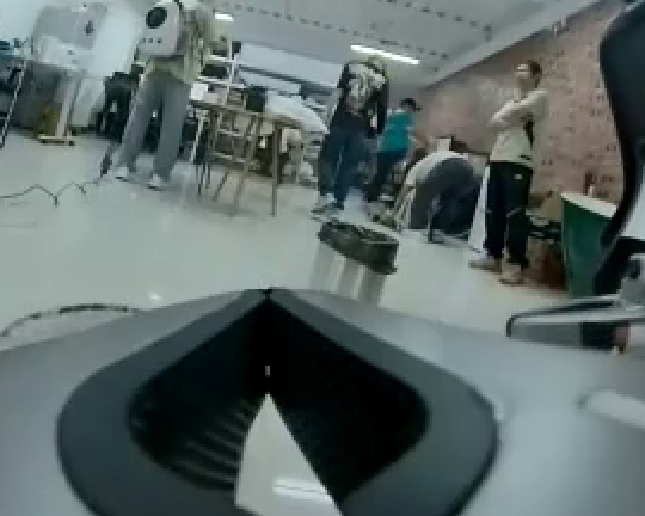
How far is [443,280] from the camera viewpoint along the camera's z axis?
2.108 metres

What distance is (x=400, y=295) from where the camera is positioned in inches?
66.54

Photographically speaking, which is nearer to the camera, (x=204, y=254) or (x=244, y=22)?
(x=204, y=254)

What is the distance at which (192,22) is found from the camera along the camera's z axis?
2024 mm

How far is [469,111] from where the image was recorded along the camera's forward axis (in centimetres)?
442.4

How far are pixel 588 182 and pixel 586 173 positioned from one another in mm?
88

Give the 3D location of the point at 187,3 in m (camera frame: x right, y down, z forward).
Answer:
(-0.945, -1.736, 1.967)

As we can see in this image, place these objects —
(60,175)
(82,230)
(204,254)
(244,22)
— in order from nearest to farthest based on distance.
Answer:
1. (82,230)
2. (204,254)
3. (60,175)
4. (244,22)

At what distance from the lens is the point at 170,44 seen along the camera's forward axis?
194.7cm

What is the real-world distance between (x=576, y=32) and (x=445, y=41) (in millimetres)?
2532

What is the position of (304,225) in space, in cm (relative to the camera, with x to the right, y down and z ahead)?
(-12.8, -22.8, 265.9)

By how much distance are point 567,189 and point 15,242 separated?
11.752ft

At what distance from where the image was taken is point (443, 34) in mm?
4573

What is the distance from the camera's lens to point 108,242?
1240mm

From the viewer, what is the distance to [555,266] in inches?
98.27

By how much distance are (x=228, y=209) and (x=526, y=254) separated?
2.235 m

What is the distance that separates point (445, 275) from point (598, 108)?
196.9 cm

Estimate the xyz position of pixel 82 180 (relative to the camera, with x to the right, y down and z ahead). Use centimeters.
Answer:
(-147.4, -39.1, 191.9)

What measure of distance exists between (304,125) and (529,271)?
1.974m

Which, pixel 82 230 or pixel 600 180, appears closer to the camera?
pixel 82 230

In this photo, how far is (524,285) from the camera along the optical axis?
2.427m

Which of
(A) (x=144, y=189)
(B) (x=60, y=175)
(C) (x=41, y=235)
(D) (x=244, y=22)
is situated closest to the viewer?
(C) (x=41, y=235)

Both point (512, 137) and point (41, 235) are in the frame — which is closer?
point (41, 235)
